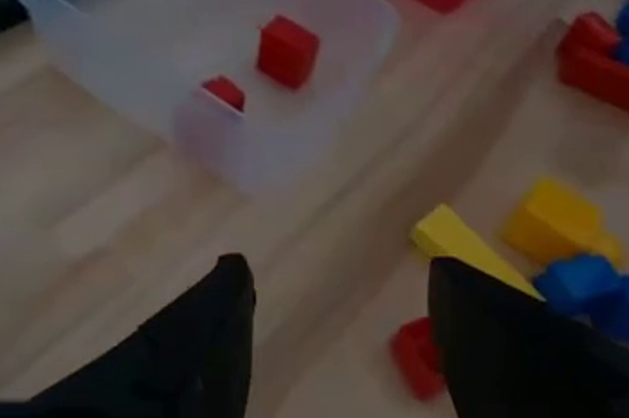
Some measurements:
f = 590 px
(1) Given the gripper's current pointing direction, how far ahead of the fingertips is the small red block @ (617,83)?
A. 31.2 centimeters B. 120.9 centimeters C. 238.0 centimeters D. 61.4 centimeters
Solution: A
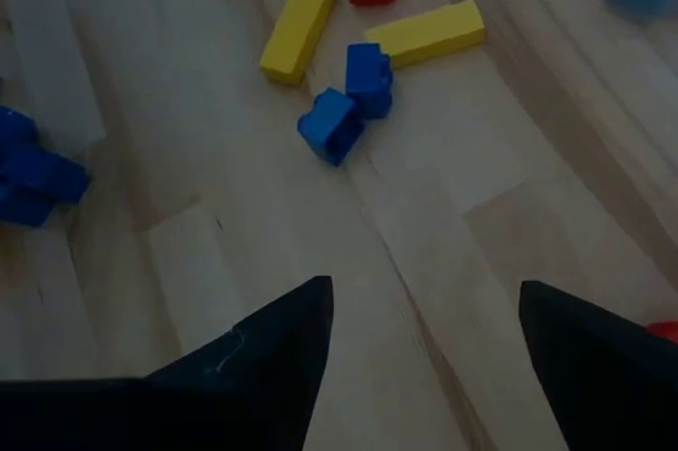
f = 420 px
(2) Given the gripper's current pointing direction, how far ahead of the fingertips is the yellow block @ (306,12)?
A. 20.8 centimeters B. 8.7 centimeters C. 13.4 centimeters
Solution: A
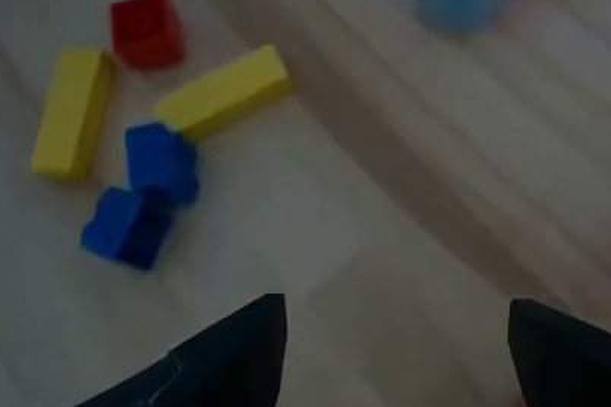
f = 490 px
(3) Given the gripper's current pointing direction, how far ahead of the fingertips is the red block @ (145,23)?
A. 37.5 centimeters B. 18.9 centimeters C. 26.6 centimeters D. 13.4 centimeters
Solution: B
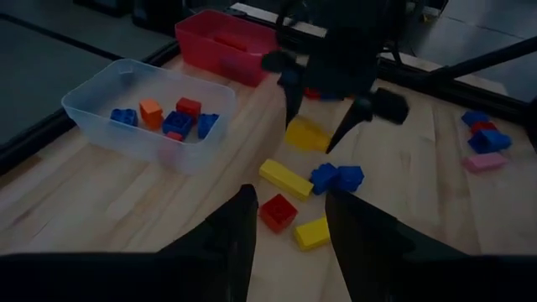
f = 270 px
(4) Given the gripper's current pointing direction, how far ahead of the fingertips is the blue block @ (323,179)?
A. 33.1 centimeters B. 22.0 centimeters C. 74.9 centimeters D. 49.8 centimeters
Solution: B
